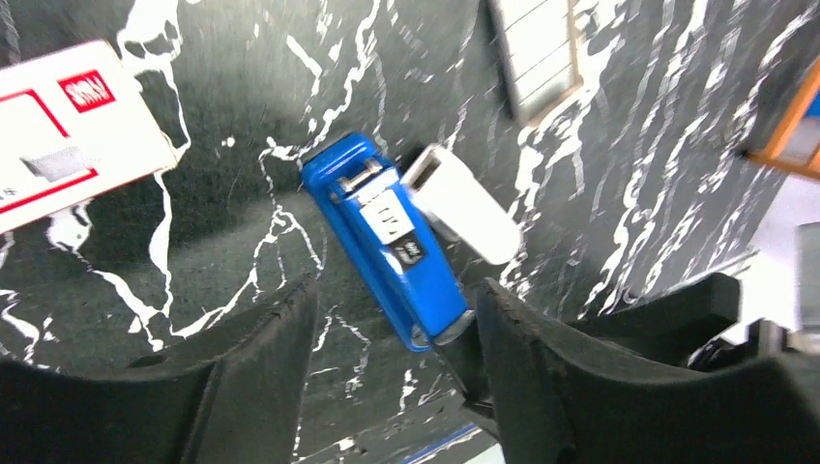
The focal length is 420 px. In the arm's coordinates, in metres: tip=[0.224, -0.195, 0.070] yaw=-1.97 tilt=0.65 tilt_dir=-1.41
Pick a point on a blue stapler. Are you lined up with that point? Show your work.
Blue stapler: pixel (383, 231)
Going straight down, the gripper lands at: (345, 235)
Offset right in the picture ≈ 0.009 m
Offset up in the picture ≈ 0.008 m
Picture right, in the arm's axes = (cos(yaw), sin(yaw)) = (cos(-1.97), sin(-1.97)) = (-0.389, -0.921)
Picture up, in the arm's axes = (-sin(yaw), cos(yaw)) = (0.921, -0.389)
Move = offset right · picture right + offset up · picture up = 0.009 · (-0.389, -0.921) + 0.008 · (0.921, -0.389) = (0.004, -0.011) m
Target = tip + move = (0.224, -0.195) + (0.004, -0.011) = (0.228, -0.206) m
Distance to move = √(0.004² + (-0.011)²) = 0.012 m
Lined up (within 0.02 m)? 0.012 < 0.02, so yes
